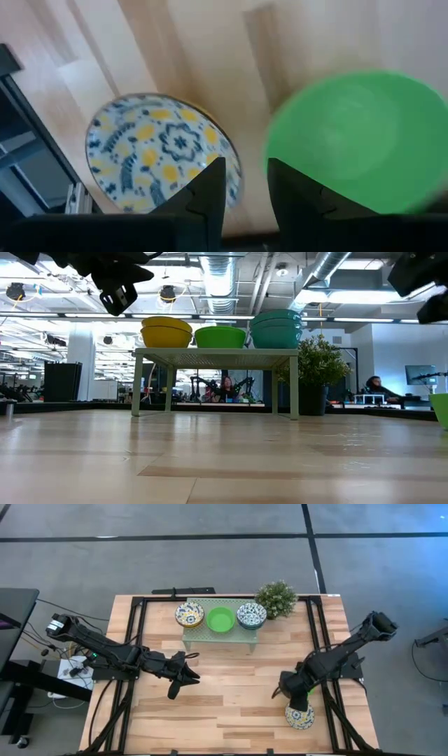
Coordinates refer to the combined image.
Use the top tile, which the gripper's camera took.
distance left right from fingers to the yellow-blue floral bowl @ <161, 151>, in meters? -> left 0.069
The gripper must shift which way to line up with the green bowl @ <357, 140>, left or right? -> right
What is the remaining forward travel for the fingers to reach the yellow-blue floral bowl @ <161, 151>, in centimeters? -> 9.5
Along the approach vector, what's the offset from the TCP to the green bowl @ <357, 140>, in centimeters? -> 7.6
